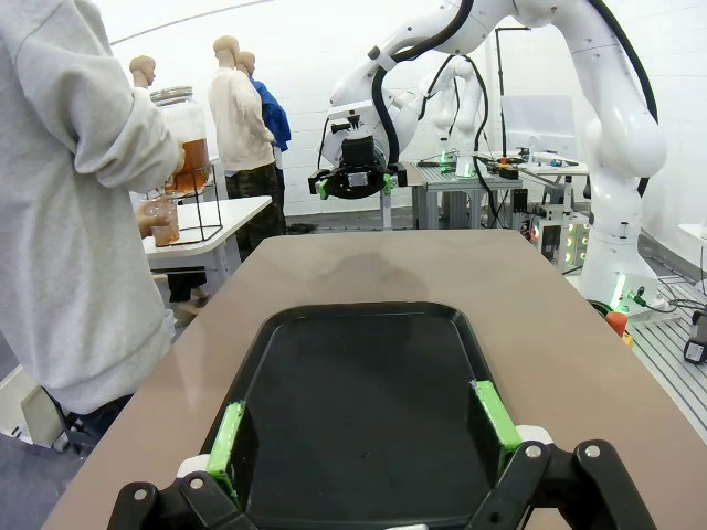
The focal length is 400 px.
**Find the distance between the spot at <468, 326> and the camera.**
roughly 473mm

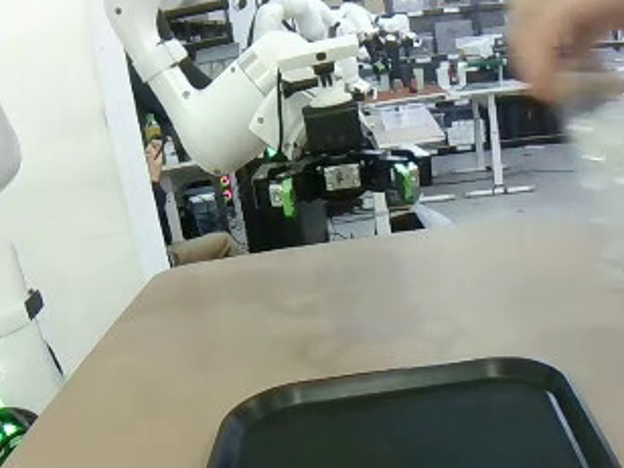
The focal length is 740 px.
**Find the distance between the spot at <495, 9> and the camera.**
roughly 5765mm

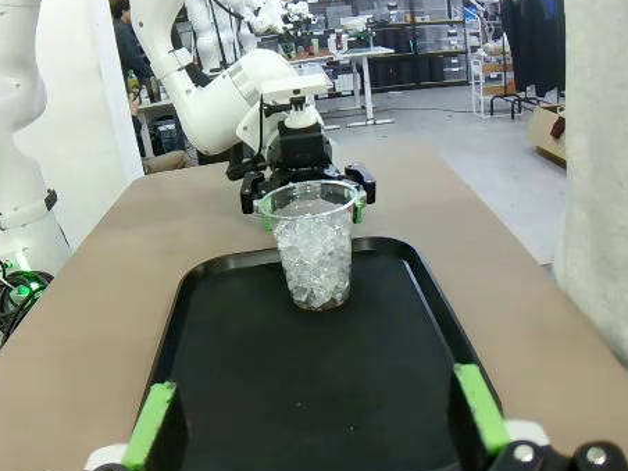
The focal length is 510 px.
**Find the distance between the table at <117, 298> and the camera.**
roughly 562mm

